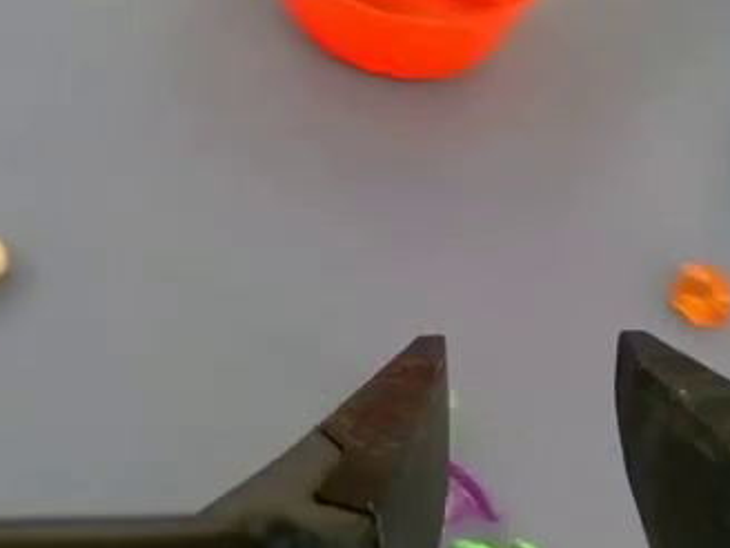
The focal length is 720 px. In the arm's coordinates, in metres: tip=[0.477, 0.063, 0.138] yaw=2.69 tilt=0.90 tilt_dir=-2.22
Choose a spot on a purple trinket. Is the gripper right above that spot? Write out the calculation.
Purple trinket: at (468, 493)
Going straight down, the gripper lands at: (392, 524)
Error right in the picture ≈ 0.023 m
Error up in the picture ≈ 0.009 m
Picture right, in the arm's axes = (cos(yaw), sin(yaw)) = (cos(2.69), sin(2.69)) = (-0.900, 0.436)
Picture up, in the arm's axes = (-sin(yaw), cos(yaw)) = (-0.436, -0.900)
Move = error right × picture right + error up × picture up = 0.023 × (-0.900, 0.436) + 0.009 × (-0.436, -0.900) = (-0.025, 0.002) m
Target = tip + move = (0.477, 0.063) + (-0.025, 0.002) = (0.452, 0.065) m
Distance to move = √((-0.025)² + 0.002²) = 0.025 m
Lined up (within 0.02 m)? 0.025 ≥ 0.02, so no
